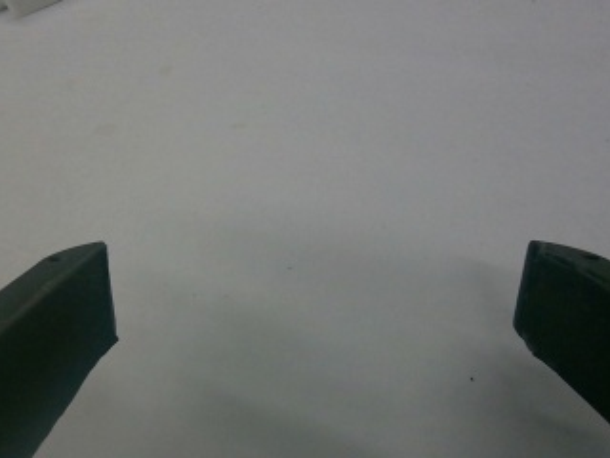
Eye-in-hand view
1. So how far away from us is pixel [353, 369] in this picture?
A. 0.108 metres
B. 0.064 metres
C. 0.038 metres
A. 0.108 metres
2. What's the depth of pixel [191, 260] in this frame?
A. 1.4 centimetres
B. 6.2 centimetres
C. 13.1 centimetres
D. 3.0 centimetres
C. 13.1 centimetres
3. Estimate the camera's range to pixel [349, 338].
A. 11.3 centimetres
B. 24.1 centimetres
A. 11.3 centimetres
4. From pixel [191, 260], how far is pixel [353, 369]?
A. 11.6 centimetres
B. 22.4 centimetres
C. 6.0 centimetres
C. 6.0 centimetres
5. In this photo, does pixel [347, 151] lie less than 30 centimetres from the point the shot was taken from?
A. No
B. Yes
B. Yes
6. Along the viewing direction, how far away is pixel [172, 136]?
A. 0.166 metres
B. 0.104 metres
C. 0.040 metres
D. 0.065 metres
A. 0.166 metres
